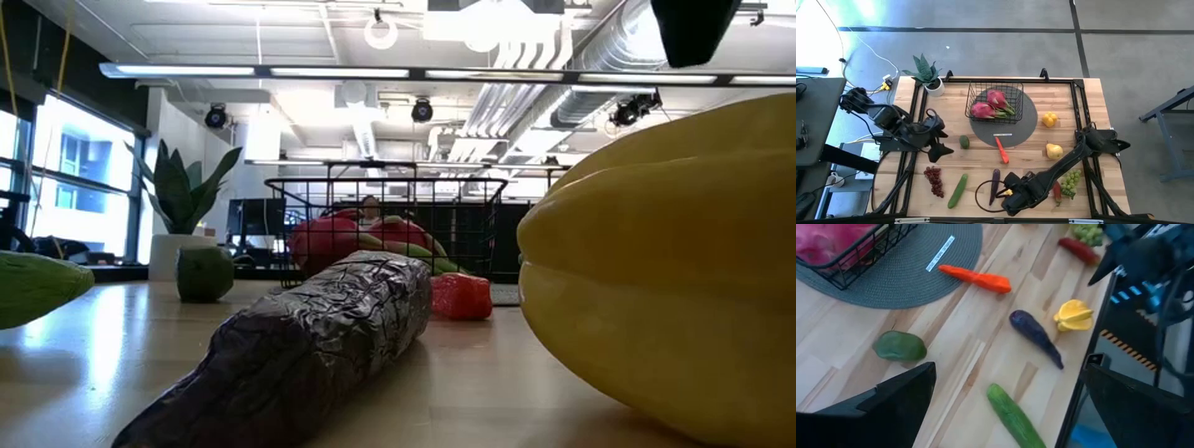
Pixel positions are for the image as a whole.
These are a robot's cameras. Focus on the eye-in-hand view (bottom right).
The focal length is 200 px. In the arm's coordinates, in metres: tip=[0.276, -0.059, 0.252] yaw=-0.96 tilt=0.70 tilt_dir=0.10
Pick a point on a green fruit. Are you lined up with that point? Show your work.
Green fruit: pixel (900, 346)
Spot straight below the gripper: (943, 384)
Error right in the image ≈ -0.073 m
Error up in the image ≈ 0.054 m
Image right, in the arm's axes = (cos(yaw), sin(yaw)) = (cos(-0.96), sin(-0.96)) = (0.574, -0.819)
Image up, in the arm's axes = (-sin(yaw), cos(yaw)) = (0.819, 0.574)
Move = error right · image right + error up · image up = -0.073 · (0.574, -0.819) + 0.054 · (0.819, 0.574) = (0.002, 0.091) m
Goal = tip + move = (0.276, -0.059) + (0.002, 0.091) = (0.278, 0.032) m
Length of the move = √(0.002² + 0.091²) = 0.091 m
Lined up (within 0.02 m)? 0.091 ≥ 0.02, so no
